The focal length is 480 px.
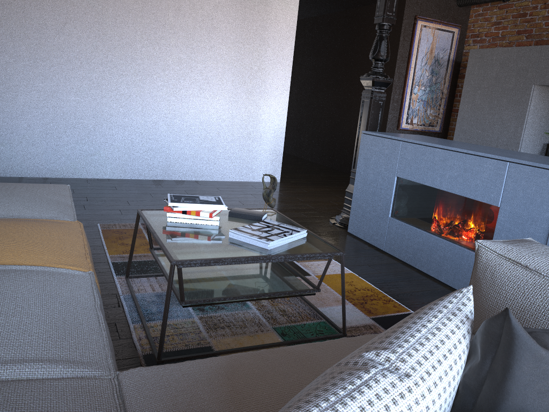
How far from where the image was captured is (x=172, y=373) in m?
1.13

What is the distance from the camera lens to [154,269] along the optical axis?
270 centimetres

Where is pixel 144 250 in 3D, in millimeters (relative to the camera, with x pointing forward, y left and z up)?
(2994, 819, -259)

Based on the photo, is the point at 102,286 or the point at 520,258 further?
the point at 102,286

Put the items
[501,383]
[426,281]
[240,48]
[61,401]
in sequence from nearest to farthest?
[501,383]
[61,401]
[426,281]
[240,48]

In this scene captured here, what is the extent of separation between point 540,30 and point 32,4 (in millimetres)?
5492

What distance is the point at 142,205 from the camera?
411 centimetres

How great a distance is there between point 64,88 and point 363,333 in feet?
12.9

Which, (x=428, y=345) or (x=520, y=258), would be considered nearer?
(x=428, y=345)

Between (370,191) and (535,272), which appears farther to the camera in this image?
(370,191)

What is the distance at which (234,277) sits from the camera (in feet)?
7.25

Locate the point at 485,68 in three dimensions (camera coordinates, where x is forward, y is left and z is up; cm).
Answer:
(544, -241, 160)

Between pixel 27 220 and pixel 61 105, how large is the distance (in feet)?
9.82

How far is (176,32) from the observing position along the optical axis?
196 inches

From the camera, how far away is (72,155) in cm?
486

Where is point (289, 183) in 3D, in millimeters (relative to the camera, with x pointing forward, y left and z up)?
(5899, -190, 314)

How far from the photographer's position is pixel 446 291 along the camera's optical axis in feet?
9.38

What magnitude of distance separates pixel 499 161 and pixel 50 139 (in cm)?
410

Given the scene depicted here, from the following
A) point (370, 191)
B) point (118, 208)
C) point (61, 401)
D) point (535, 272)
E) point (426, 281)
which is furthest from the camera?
point (118, 208)

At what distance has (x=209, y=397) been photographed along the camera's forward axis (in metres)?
1.03

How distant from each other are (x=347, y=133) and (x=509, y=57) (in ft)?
8.47

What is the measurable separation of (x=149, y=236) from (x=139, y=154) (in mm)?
2951

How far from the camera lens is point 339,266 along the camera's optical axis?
3.06 meters
